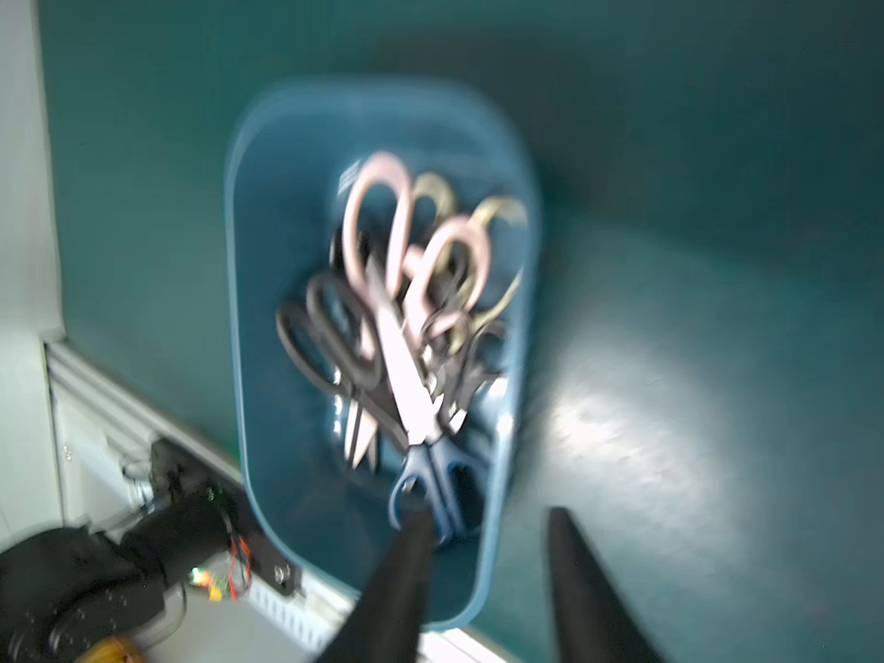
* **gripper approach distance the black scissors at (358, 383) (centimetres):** 11.9
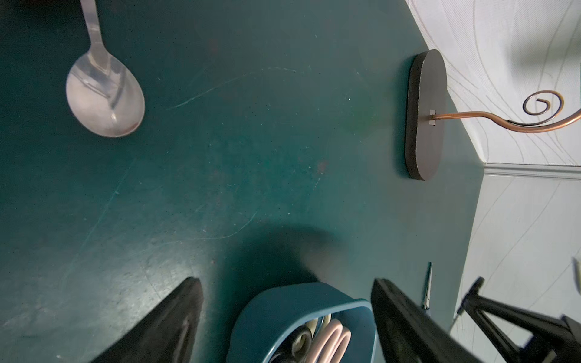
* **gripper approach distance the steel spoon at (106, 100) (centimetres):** 5.9
